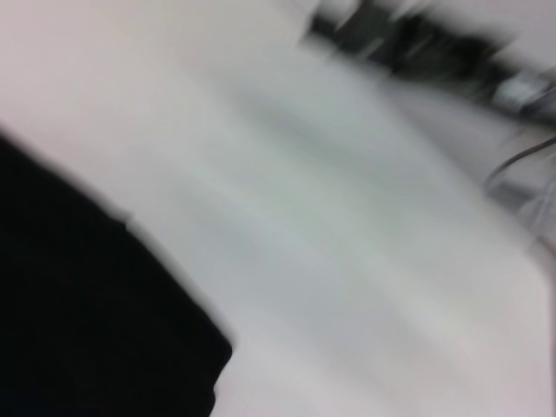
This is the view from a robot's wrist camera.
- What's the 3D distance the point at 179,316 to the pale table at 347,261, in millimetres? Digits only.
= 188
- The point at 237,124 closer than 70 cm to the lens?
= yep
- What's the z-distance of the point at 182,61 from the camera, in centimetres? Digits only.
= 48.8
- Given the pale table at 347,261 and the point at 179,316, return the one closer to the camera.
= point at 179,316
